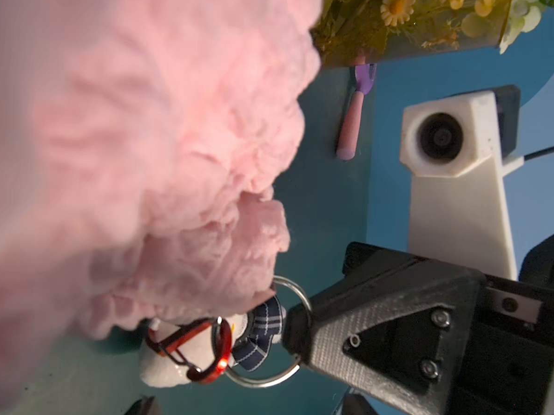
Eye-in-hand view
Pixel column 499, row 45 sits 10.9 inches from the camera.
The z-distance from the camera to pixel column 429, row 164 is 5.7 inches.
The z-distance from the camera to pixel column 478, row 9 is 9.8 inches.
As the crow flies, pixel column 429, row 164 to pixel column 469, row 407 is 3.8 inches.
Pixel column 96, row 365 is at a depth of 5.4 inches.
